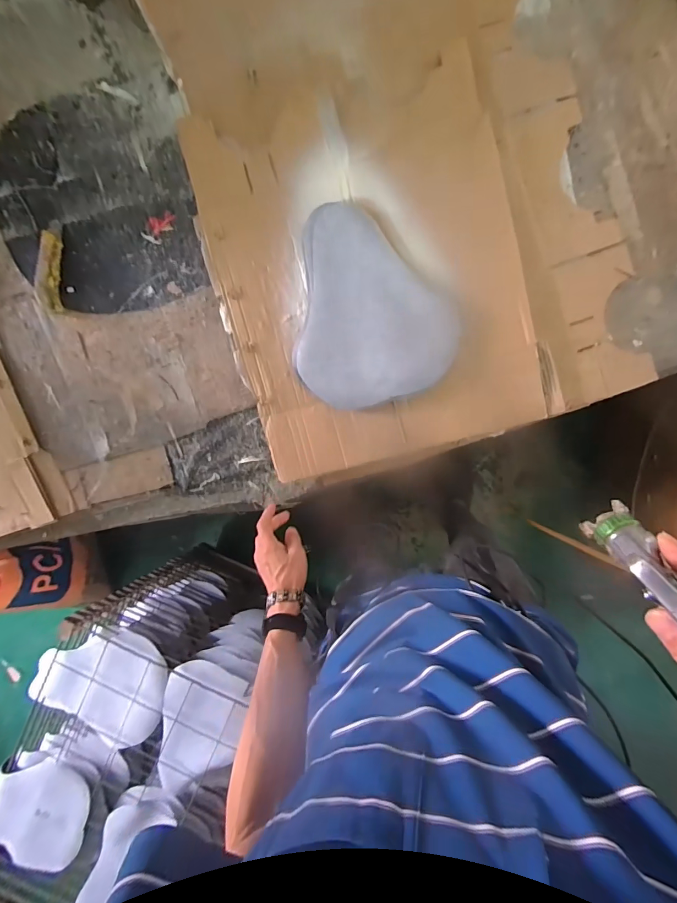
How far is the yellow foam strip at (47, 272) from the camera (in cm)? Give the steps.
Opposite edges: (47, 230), (50, 312)
Actual span: about 13.5 cm
Apparent span = sqrt((50 - 47)^2 + (312 - 230)^2) = 82 px
Focal length: about 390 px
Distance from the camera = focal length * actual span / apparent span = 390 * 13.5 / 82 = 64.2 cm
